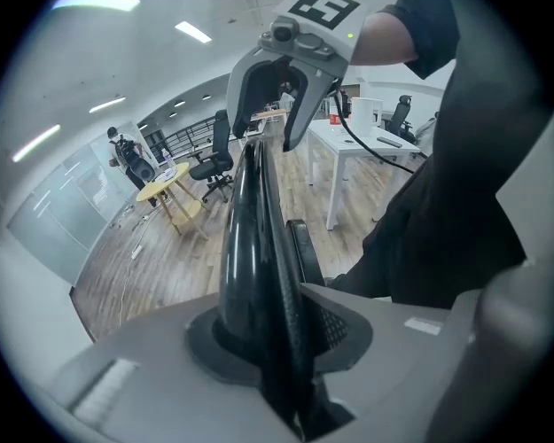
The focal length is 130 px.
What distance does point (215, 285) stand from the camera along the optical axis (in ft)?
3.230

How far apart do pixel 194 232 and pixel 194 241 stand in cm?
14.3

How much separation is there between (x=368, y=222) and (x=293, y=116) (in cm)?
132.9

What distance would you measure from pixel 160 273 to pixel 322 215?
1806mm

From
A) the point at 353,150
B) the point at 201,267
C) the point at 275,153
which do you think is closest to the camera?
the point at 353,150

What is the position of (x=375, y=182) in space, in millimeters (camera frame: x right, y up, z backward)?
(1258, 490, -1451)

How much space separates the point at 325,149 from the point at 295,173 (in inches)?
41.48

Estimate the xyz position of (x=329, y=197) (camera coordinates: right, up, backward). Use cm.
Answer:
(59.6, 27.7, -145.2)

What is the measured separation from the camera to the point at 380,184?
1.413 m

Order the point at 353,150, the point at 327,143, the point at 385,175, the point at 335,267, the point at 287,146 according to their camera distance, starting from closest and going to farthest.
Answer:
the point at 287,146 → the point at 353,150 → the point at 327,143 → the point at 335,267 → the point at 385,175

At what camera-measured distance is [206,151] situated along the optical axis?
11.758 feet

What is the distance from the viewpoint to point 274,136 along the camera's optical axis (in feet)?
11.376

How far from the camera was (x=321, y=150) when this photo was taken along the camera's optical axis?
91.62 inches

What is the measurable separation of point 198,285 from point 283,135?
12.974 feet

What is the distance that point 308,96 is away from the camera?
9.9 centimetres

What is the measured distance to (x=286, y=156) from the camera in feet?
7.753

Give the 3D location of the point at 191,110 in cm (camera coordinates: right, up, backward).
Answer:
(-320.1, 414.4, -356.9)

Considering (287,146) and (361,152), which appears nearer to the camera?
(287,146)

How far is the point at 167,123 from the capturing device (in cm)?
370.1

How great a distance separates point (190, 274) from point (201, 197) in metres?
1.294

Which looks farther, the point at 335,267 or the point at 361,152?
the point at 335,267

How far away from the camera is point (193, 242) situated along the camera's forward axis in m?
1.334
